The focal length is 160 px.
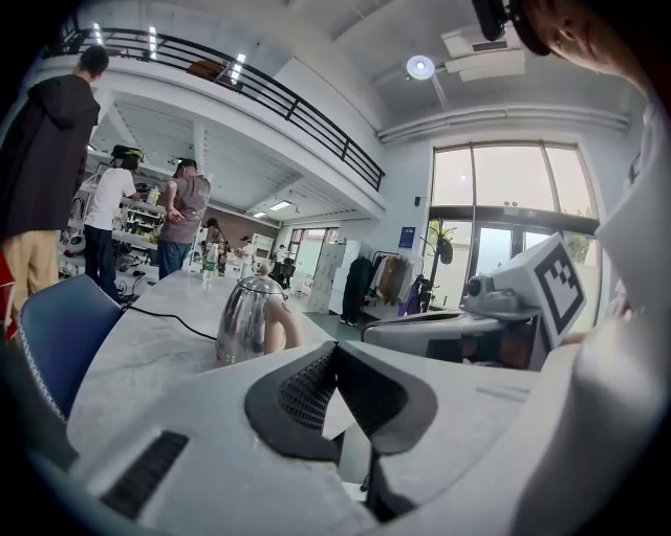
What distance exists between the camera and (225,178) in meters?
3.257

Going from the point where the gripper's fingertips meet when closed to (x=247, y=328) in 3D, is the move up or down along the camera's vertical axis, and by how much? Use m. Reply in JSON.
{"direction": "down", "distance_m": 0.062}

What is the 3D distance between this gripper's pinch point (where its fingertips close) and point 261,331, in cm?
22.6

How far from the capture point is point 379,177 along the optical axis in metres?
3.617

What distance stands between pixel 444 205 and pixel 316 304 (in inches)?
149.28

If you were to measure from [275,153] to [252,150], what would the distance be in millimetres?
787

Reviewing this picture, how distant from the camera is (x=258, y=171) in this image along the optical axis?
2871 mm

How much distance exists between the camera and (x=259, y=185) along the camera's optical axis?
356.3 cm

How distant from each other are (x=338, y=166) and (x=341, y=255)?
1948mm

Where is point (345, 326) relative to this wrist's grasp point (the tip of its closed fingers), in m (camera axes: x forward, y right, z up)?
(3.030, 0.181, -1.200)

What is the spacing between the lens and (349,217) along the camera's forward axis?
4170 millimetres

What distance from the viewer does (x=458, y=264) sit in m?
2.523

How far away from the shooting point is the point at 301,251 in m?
5.737

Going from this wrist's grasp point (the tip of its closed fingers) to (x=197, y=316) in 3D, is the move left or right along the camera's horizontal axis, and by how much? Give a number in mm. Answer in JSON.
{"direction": "left", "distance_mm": 463}

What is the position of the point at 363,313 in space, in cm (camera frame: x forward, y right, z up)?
(321.0, 56.4, -100.8)

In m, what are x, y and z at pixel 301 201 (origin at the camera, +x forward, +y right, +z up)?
(4.213, -0.979, 1.806)

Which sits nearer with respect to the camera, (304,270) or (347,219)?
(347,219)

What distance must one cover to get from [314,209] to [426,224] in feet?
10.454

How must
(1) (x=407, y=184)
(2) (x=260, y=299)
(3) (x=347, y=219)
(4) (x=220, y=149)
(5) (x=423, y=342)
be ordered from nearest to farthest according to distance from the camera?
(5) (x=423, y=342) → (2) (x=260, y=299) → (4) (x=220, y=149) → (1) (x=407, y=184) → (3) (x=347, y=219)

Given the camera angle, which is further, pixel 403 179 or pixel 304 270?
pixel 304 270

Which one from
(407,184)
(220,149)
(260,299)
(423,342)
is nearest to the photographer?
(423,342)

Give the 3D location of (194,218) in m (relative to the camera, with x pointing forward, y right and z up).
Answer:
(1.062, -1.217, 0.408)

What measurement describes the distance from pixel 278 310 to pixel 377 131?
4969 mm

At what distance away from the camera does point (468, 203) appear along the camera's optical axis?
8.161ft

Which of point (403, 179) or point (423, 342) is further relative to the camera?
point (403, 179)

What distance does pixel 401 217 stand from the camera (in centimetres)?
321.9

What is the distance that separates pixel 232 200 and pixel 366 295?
5.447 metres
